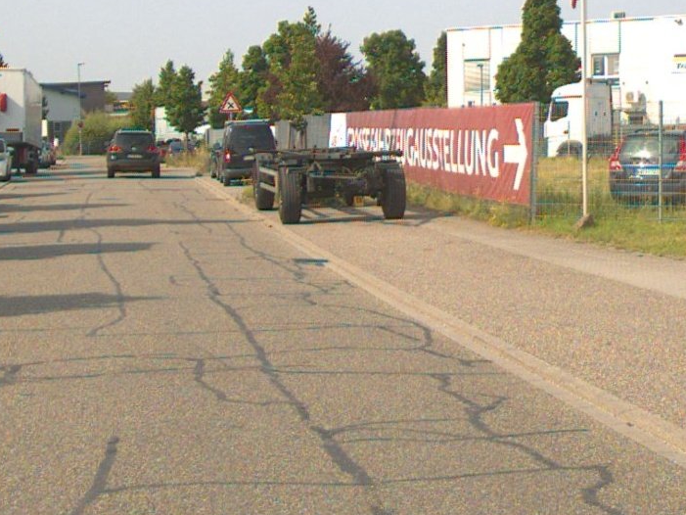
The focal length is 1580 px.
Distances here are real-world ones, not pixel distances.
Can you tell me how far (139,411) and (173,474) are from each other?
6.86 ft

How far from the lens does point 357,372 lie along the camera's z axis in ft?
37.3

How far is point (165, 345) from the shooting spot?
13.1m

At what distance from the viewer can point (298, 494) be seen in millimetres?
7253

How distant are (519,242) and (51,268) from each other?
6890 mm

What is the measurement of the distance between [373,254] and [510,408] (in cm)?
1302

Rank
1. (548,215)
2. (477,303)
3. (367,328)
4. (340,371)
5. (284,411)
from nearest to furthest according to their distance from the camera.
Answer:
1. (284,411)
2. (340,371)
3. (367,328)
4. (477,303)
5. (548,215)

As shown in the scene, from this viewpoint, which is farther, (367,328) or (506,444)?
(367,328)

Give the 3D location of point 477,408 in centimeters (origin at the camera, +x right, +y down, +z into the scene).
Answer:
(82, 88, 971)

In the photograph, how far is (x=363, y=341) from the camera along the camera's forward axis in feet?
43.6

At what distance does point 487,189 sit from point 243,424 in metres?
21.2

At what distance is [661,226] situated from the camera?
78.3 feet

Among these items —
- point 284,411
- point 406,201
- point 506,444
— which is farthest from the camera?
point 406,201

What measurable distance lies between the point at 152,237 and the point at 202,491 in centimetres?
2014

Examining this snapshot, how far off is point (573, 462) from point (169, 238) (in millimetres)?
19729

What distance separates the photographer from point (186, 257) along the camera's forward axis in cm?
2299

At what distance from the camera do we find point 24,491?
7.47 meters

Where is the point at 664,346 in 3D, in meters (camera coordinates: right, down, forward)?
(2.47, 0.65, 12.04)

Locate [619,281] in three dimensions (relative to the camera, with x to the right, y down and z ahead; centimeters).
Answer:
(300, 25, 1704)

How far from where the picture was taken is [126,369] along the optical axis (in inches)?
456

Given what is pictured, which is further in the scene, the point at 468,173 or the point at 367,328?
the point at 468,173

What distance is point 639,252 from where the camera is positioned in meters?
20.7

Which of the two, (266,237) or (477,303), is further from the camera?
(266,237)
